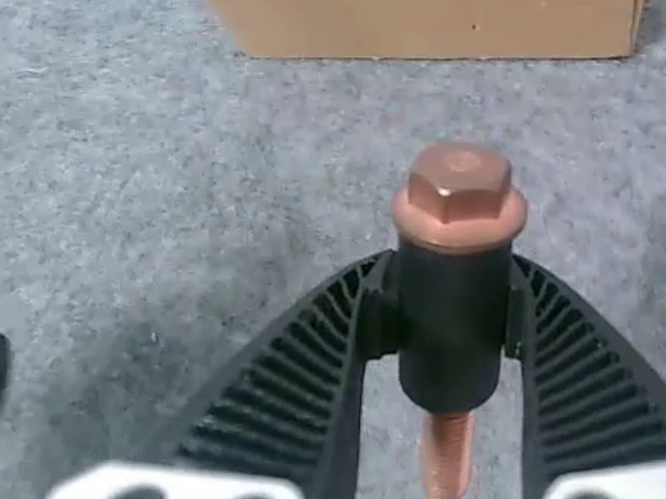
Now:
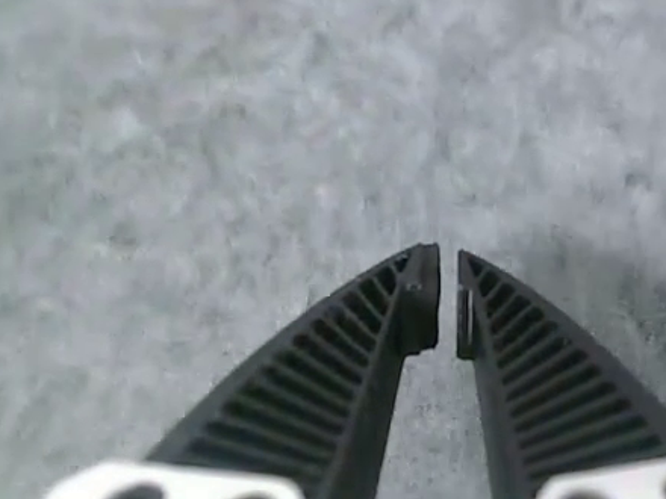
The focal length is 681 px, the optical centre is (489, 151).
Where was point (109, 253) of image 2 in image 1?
hidden
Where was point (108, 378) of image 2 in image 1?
[405, 431]
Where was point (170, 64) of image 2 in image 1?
hidden
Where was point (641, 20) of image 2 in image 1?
out of view
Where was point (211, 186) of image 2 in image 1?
hidden
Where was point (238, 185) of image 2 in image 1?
hidden
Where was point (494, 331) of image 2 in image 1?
on the gripper
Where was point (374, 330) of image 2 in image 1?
on the gripper
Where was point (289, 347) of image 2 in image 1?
on the gripper
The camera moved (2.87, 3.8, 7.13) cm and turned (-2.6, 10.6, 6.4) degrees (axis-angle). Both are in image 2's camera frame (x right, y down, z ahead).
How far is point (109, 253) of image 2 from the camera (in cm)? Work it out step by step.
Match in image 1: hidden, so can't triangulate
Depth ~ 17.9 cm
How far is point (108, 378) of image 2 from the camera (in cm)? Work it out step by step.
Match in image 1: (405, 431)
Lens distortion: small
Corrected for the turn = (405, 431) rotated by (2.6, -10.6, -6.4) degrees = (307, 420)
Disparity in x = 307 - 108 = 199 px
Pixels from centre = 307 - 489 = -182 px
Depth = (focal length * move right - pixels from centre * move ahead) / disparity = (681 * 2.87 - (-182) * 7.13) / 199 = (1954.47 - (-1297.66)) / 199 = 3252.13 / 199 = 16.3 cm
